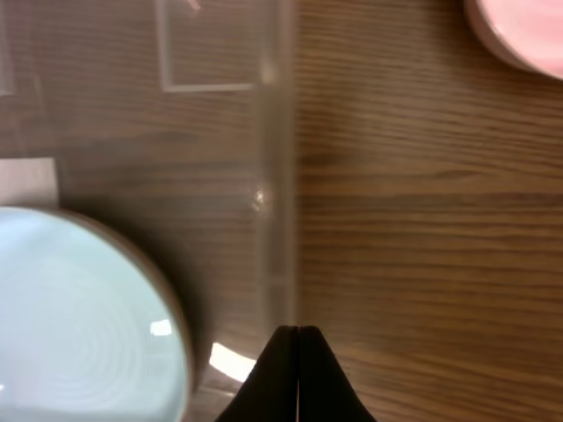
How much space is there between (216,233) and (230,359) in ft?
0.291

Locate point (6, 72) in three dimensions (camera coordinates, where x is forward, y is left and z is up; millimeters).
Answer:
(240, 172, 87)

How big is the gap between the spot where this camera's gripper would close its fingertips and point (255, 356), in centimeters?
17.6

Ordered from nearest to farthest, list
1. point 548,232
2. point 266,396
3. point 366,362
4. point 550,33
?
1. point 266,396
2. point 550,33
3. point 548,232
4. point 366,362

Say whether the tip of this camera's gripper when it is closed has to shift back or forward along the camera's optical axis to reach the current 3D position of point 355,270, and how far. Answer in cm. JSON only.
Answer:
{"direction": "forward", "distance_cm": 14.1}

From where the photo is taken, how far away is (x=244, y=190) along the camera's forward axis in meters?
0.236

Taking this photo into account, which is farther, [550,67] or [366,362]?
[366,362]

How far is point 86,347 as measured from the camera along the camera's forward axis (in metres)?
0.261

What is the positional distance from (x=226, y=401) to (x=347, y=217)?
0.513ft

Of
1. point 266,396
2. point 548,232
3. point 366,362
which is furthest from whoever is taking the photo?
point 366,362

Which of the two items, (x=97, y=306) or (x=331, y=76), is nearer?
(x=331, y=76)

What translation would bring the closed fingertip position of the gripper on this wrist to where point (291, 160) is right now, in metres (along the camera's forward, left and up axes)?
(0.133, -0.004, 0.065)

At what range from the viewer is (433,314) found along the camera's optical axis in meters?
0.234

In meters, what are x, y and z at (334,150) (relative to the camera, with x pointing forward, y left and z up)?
(0.223, -0.032, 0.036)

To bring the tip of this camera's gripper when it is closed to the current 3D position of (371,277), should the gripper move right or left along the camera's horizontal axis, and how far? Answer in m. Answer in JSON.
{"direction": "right", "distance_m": 0.054}

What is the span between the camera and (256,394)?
0.201 feet

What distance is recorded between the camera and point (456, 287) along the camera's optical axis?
0.229 metres

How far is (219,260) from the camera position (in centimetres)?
24.7

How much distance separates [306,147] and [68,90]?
0.500ft

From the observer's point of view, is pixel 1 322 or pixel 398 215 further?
pixel 1 322

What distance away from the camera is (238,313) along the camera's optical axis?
253mm

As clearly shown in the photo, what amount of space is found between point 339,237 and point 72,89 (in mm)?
189

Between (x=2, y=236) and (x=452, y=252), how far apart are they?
0.281 metres

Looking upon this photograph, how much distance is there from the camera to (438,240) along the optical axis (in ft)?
0.738

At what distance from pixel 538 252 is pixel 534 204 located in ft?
0.096

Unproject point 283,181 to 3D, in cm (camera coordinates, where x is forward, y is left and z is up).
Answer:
(23.1, -0.1, 1.8)

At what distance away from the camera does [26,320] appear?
0.865 feet
